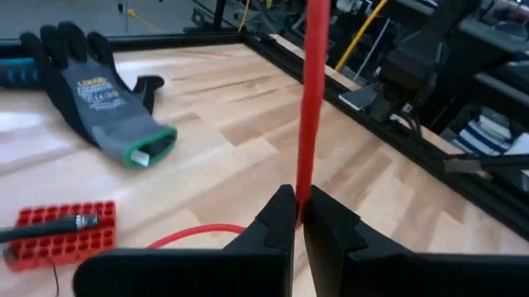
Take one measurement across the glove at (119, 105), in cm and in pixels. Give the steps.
Physical span ~ 21.1 cm
Endpoints: (21, 36), (173, 144)
Span in the image = sqrt((173 - 21)**2 + (144 - 36)**2) = 186 px
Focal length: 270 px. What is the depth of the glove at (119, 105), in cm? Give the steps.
Depth = focal length * physical span / span in the image = 270 * 21.1 / 186 = 30.6 cm
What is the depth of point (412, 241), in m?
0.338
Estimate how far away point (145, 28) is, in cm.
250.1
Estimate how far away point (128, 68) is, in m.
0.422
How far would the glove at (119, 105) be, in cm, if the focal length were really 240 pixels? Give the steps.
Depth = focal length * physical span / span in the image = 240 * 21.1 / 186 = 27.2 cm
